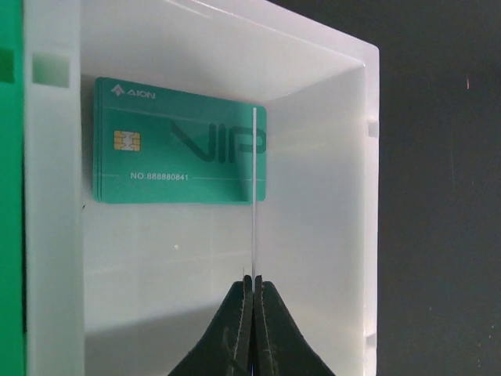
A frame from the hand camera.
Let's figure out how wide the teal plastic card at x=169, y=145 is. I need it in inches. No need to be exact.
Approximately 2 inches
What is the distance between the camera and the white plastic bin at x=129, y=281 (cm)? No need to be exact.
Approximately 15 centimetres
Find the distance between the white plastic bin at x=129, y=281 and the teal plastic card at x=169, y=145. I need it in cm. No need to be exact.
Approximately 7 centimetres
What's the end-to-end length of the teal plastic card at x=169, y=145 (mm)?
Approximately 88 millimetres
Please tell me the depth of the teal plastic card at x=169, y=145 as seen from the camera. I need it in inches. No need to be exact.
Approximately 6 inches
